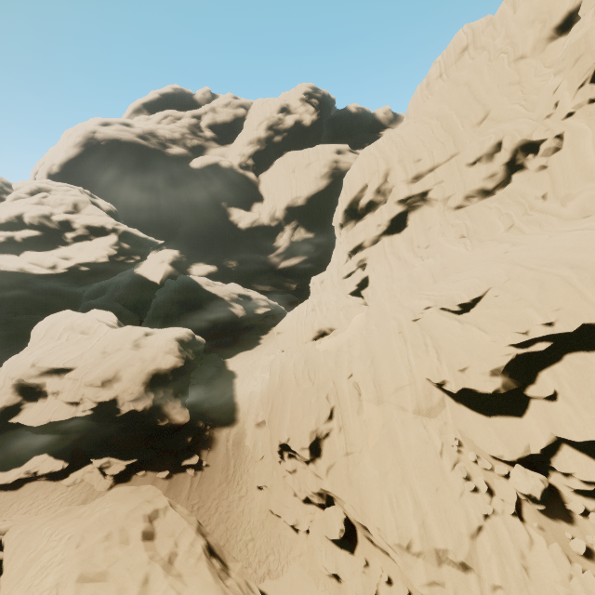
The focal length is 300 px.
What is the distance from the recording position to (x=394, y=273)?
3000 centimetres

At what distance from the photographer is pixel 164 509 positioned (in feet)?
42.1

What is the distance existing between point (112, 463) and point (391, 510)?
1683 centimetres

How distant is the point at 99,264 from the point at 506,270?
41734mm

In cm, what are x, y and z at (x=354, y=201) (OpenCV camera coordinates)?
(683, -1149, 3553)

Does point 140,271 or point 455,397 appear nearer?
point 455,397

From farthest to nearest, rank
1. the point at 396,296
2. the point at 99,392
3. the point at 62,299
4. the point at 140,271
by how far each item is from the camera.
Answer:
the point at 140,271 > the point at 62,299 > the point at 396,296 > the point at 99,392

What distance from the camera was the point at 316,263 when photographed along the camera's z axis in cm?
7944

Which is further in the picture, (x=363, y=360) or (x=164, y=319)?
(x=164, y=319)

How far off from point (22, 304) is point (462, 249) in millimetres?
50963

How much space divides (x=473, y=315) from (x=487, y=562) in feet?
35.2

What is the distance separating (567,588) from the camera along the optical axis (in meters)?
10.2

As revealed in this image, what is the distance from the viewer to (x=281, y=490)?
691 inches

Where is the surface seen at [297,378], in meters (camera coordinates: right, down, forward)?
(0.04, 6.13, 22.41)

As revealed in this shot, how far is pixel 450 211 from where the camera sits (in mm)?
27078

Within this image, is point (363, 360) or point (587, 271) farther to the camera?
point (363, 360)

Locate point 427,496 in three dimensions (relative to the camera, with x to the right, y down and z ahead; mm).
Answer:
(5602, 8615, 12852)

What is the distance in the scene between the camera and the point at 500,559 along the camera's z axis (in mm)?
10961

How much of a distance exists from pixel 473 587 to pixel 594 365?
31.8 ft

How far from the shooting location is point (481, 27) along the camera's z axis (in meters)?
33.1

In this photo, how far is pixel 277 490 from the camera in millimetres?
17609

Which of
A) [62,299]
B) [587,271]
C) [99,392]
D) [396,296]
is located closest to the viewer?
[587,271]

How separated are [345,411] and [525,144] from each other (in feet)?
73.6
